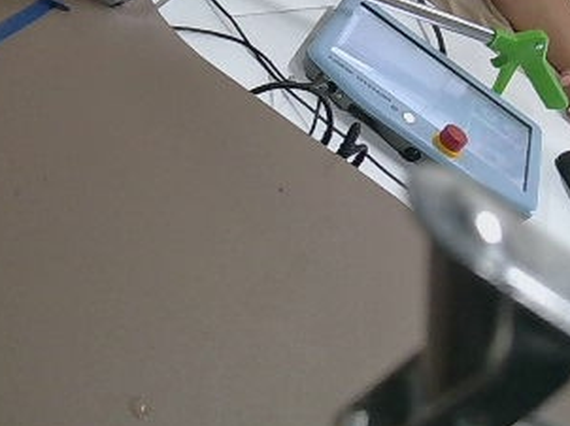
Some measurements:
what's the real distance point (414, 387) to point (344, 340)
Approximately 12.6 inches.
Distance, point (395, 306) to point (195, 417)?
Approximately 7.1 inches.
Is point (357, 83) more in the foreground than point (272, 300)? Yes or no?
No.
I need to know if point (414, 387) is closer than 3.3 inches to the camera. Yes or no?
No.
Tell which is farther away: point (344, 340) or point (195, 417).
Point (344, 340).
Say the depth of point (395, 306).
Approximately 21.5 inches.
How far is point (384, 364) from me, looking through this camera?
Approximately 19.8 inches.
